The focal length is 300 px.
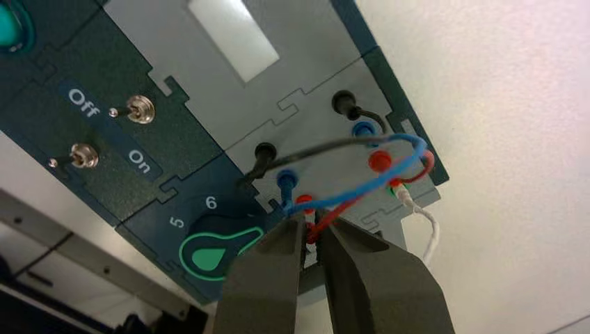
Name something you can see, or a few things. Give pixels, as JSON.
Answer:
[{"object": "round red socket", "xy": [305, 202]}]

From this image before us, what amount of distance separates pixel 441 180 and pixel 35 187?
0.38 metres

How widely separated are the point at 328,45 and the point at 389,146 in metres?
0.07

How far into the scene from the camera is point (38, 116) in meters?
0.18

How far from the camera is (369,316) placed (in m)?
0.07

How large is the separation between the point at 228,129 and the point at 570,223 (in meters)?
0.36

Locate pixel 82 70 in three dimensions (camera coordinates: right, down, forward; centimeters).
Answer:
(-11.9, -5.6, 16.7)

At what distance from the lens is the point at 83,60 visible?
164mm

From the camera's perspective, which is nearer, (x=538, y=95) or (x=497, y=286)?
(x=538, y=95)

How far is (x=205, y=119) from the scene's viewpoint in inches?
7.00

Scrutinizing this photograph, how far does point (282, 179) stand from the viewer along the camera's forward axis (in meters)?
0.19

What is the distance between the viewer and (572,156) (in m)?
0.27

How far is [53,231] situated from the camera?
0.44 m

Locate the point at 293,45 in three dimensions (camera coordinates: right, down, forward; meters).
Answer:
(0.001, -0.066, 0.159)

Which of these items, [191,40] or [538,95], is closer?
[191,40]

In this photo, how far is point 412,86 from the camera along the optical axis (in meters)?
0.25

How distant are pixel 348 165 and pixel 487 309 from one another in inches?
12.72

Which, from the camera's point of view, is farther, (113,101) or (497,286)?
(497,286)
